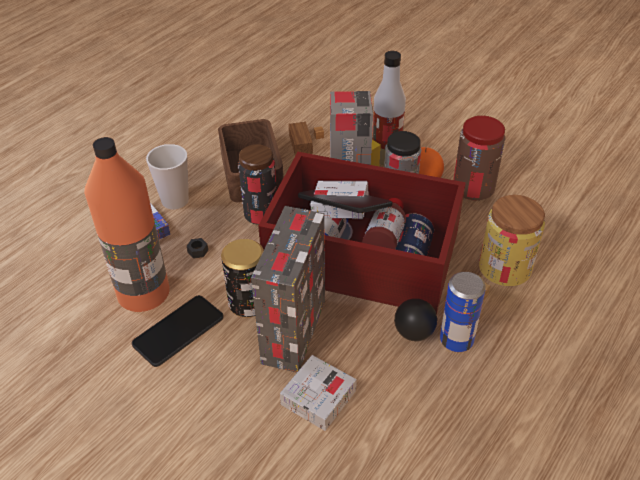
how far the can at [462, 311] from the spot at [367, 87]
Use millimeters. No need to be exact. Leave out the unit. 755
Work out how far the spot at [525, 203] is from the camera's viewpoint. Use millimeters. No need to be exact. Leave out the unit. 1199
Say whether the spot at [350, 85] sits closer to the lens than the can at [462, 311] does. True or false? False
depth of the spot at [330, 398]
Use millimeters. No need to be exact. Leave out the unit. 1065
